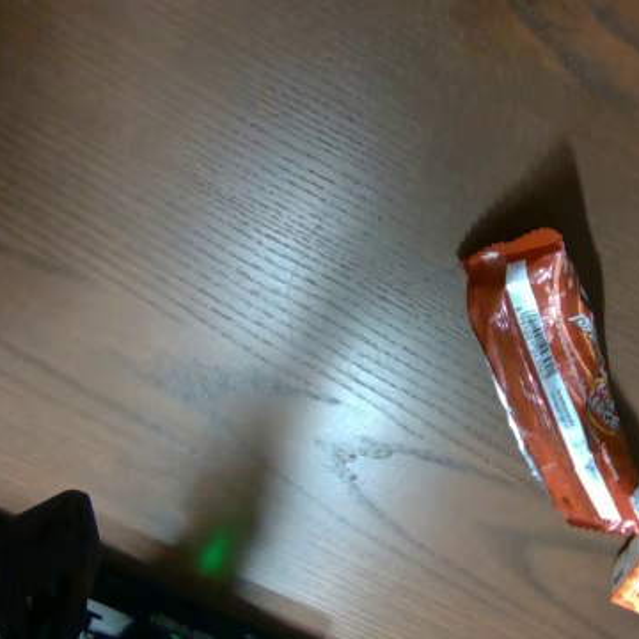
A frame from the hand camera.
will need to grip the packet located at (528, 302), how wide is it
Tell me briefly.

To fit around the packet located at (528, 302), the fingers should spread 1.8 inches.

What's the range from the camera to the packet located at (528, 302)? Tell me briefly.

The camera sees the packet located at (528, 302) at a depth of 9.2 inches.

